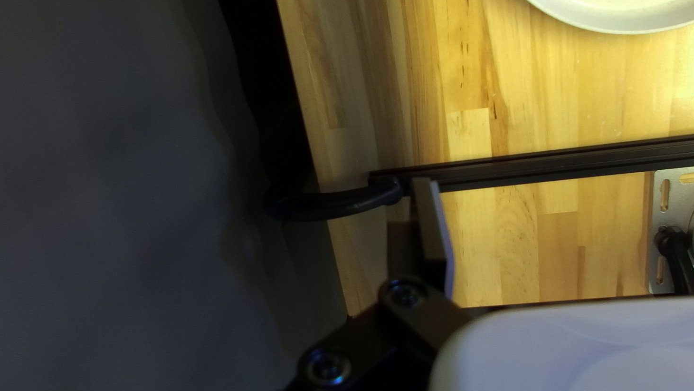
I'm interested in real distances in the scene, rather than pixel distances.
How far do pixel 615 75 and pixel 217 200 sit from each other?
1.168ft

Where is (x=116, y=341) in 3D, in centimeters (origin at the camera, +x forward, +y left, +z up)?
(34.2, 15.3, -9.7)

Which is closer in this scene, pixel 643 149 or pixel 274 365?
pixel 643 149

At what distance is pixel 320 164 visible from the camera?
1.452 ft

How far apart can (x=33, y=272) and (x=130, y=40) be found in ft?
0.618

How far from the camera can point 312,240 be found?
61.2 cm

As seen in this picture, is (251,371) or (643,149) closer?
(643,149)

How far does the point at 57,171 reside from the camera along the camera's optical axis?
31.3 cm

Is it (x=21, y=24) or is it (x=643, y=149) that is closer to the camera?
(x=21, y=24)

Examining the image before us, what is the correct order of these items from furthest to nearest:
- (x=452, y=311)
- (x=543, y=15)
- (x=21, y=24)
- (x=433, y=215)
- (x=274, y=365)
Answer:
1. (x=274, y=365)
2. (x=543, y=15)
3. (x=21, y=24)
4. (x=433, y=215)
5. (x=452, y=311)

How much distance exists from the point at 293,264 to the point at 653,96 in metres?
0.414

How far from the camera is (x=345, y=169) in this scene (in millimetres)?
442

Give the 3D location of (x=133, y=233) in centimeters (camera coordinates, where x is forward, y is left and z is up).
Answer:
(37.0, 15.3, -2.8)

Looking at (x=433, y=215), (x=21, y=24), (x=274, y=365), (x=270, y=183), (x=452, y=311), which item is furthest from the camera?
(x=274, y=365)

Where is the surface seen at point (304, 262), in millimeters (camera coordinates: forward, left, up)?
(624, 52, -83)

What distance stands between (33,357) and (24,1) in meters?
0.205

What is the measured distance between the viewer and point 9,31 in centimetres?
29.5

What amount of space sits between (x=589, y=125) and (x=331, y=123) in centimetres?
21.0

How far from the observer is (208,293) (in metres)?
0.447

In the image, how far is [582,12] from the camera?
35.7cm

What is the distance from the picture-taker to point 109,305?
340 millimetres

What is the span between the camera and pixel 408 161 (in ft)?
1.413

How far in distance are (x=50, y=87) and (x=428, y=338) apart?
0.312m
